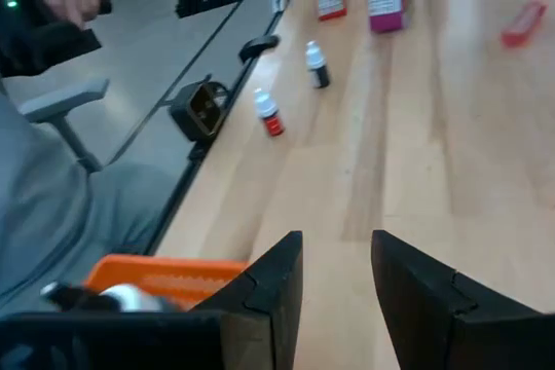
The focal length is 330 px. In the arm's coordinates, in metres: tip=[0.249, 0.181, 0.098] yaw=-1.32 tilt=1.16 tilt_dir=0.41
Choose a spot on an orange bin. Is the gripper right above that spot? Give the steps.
Orange bin: pixel (184, 281)
Spot straight below the gripper: (390, 346)
Gap right in the picture ≈ -0.103 m
Gap up in the picture ≈ 0.030 m
Picture right, in the arm's axes = (cos(yaw), sin(yaw)) = (cos(-1.32), sin(-1.32)) = (0.248, -0.969)
Picture up, in the arm's axes = (-sin(yaw), cos(yaw)) = (0.969, 0.248)
Move = gap right × picture right + gap up × picture up = -0.103 × (0.248, -0.969) + 0.030 × (0.969, 0.248) = (0.004, 0.107) m
Target = tip + move = (0.249, 0.181) + (0.004, 0.107) = (0.253, 0.288) m
Length of the move = √(0.004² + 0.107²) = 0.107 m
Lined up (within 0.02 m)? 0.107 ≥ 0.02, so no
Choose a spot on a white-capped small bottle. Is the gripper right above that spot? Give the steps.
White-capped small bottle: pixel (317, 66)
Spot straight below the gripper: (390, 346)
Gap right in the picture ≈ -0.020 m
Gap up in the picture ≈ 0.271 m
Picture right, in the arm's axes = (cos(yaw), sin(yaw)) = (cos(-1.32), sin(-1.32)) = (0.248, -0.969)
Picture up, in the arm's axes = (-sin(yaw), cos(yaw)) = (0.969, 0.248)
Move = gap right × picture right + gap up × picture up = -0.020 × (0.248, -0.969) + 0.271 × (0.969, 0.248) = (0.258, 0.087) m
Target = tip + move = (0.249, 0.181) + (0.258, 0.087) = (0.507, 0.268) m
Length of the move = √(0.258² + 0.087²) = 0.272 m
Lined up (within 0.02 m)? 0.272 ≥ 0.02, so no
